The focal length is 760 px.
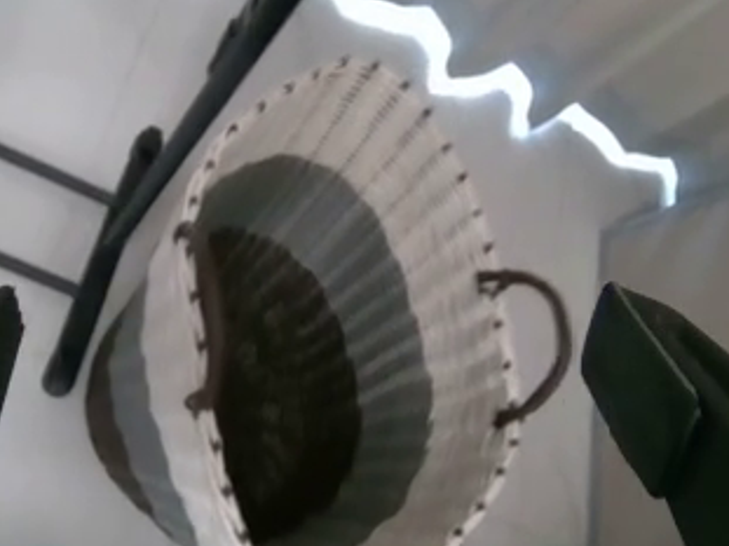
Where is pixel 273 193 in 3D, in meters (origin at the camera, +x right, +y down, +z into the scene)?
(-0.109, -0.092, 0.896)

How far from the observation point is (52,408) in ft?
2.996

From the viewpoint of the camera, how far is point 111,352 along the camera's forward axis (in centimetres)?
83.1

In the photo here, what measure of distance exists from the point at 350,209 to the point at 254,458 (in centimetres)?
35.8

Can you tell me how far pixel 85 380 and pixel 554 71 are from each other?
0.993 m

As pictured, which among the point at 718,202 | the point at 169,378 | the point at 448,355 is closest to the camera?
the point at 169,378

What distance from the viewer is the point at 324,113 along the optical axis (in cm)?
79.9

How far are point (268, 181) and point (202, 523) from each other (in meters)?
0.396

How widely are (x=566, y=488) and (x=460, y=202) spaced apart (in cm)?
74.1

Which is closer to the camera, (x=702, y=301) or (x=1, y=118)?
(x=1, y=118)

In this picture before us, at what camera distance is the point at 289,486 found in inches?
39.01

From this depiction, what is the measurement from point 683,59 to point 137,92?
90.8cm

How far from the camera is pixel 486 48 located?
4.659 ft

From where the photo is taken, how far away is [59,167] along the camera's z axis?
999 mm

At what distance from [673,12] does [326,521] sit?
96.6 centimetres

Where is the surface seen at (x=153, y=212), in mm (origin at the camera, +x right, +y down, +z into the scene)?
(-298, -86, 1054)

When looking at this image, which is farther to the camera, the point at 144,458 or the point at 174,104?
the point at 174,104

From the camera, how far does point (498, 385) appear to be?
29.85 inches

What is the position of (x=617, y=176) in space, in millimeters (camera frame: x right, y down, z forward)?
(497, -189, 1639)

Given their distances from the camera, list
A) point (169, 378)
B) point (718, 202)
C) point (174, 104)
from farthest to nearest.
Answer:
point (718, 202), point (174, 104), point (169, 378)

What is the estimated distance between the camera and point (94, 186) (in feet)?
3.340

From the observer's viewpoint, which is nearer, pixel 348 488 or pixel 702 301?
pixel 348 488

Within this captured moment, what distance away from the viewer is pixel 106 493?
0.917 meters
